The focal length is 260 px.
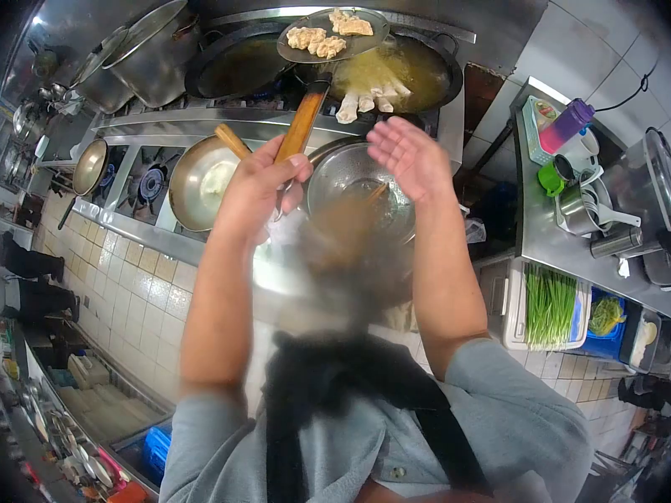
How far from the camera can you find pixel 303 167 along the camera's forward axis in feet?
0.903

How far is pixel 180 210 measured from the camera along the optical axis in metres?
0.633

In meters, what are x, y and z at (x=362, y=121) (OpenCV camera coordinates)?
(0.066, -0.313, 0.565)

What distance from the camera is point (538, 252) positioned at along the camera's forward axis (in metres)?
0.574

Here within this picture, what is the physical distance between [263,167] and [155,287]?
1733 mm

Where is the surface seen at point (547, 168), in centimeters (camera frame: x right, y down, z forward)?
(69.5, -27.2, 59.9)

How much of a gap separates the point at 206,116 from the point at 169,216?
0.347 metres

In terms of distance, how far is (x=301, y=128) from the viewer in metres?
0.302

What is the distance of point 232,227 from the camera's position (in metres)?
0.254

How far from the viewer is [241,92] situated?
0.628 metres

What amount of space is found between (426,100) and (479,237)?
18.56 inches

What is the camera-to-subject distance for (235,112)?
657 millimetres

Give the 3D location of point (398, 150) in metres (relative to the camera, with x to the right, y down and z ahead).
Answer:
(0.103, -0.166, 0.392)

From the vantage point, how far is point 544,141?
589 mm

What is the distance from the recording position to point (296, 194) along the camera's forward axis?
281mm

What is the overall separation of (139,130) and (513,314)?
62.62 inches
